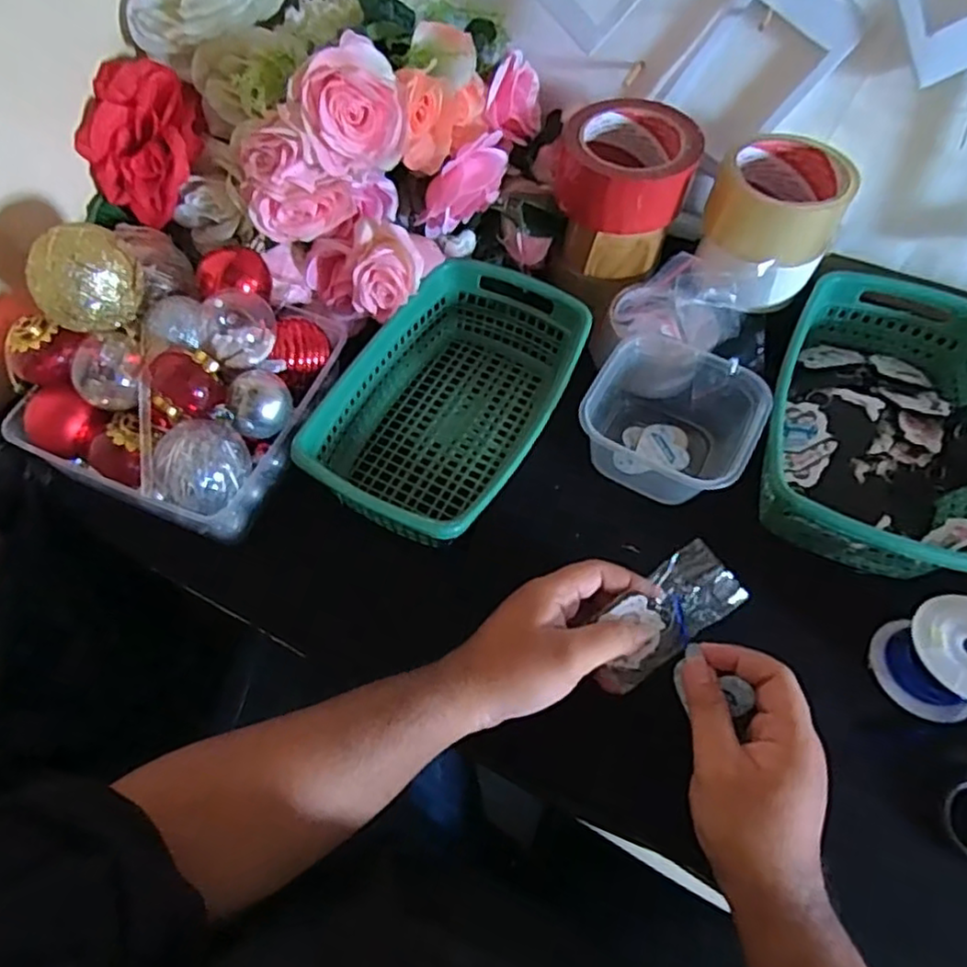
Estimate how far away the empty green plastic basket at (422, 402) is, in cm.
52.7
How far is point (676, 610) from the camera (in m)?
0.412
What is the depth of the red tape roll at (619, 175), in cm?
53.2
